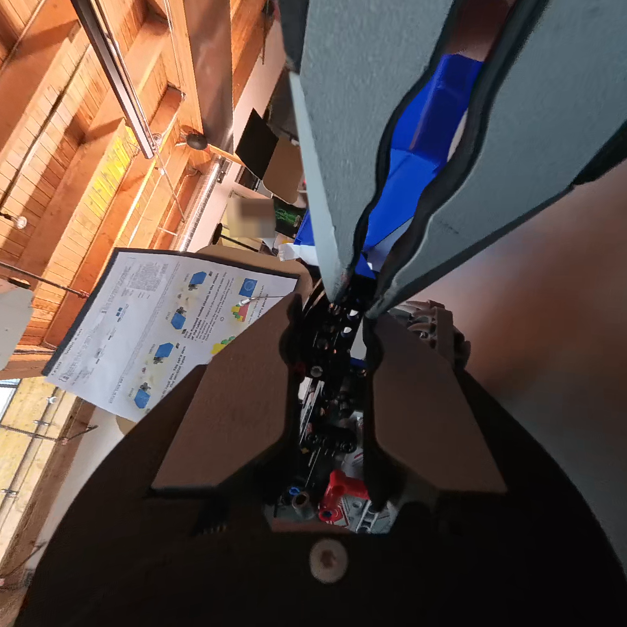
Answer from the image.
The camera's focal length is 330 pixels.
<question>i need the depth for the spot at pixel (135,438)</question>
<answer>Depth: 7.4 centimetres.</answer>
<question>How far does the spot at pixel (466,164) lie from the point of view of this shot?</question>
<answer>It's about 7.1 centimetres away.</answer>
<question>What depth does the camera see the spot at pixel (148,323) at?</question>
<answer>I'd say 57.3 centimetres.</answer>
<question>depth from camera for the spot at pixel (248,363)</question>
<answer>It's about 9.6 centimetres away.</answer>
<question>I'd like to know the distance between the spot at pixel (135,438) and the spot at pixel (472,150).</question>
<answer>Around 9.6 centimetres, point to point.</answer>
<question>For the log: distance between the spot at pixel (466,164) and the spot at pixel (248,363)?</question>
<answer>Estimated: 7.4 centimetres.</answer>
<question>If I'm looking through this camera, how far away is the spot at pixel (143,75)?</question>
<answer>457.9 centimetres or so.</answer>
